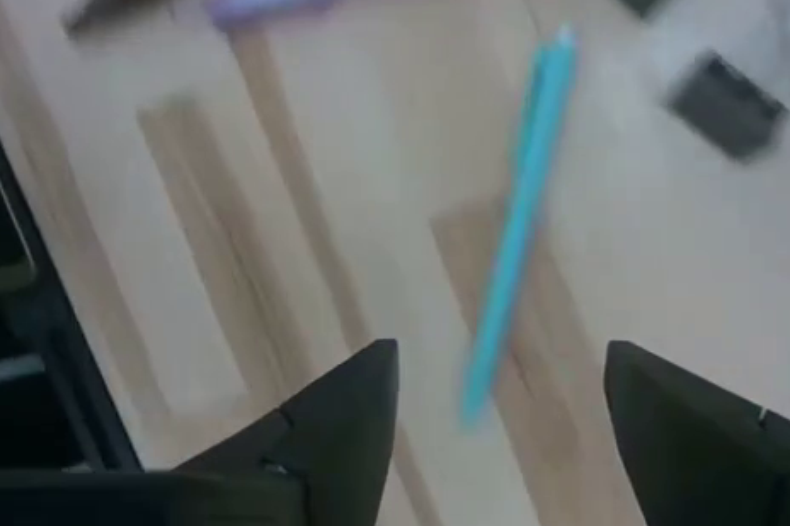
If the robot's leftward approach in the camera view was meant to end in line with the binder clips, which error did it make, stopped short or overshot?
overshot
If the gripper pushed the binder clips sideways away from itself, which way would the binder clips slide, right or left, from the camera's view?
right
